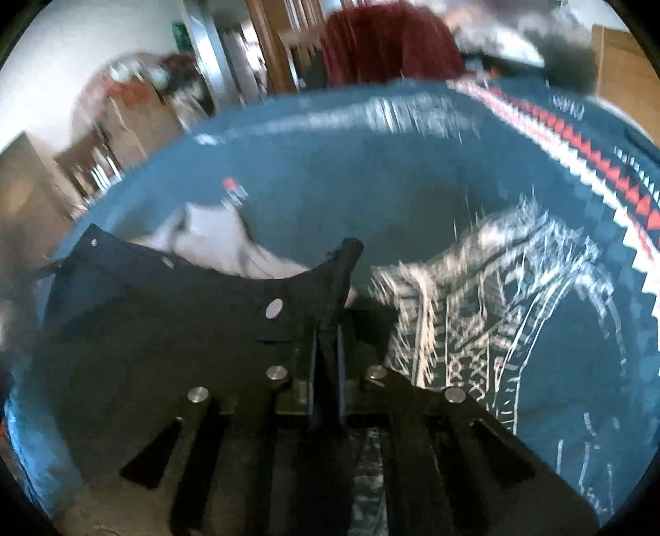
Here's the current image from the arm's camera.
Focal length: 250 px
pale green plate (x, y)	no pale green plate in view
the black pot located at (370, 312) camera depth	not in the image
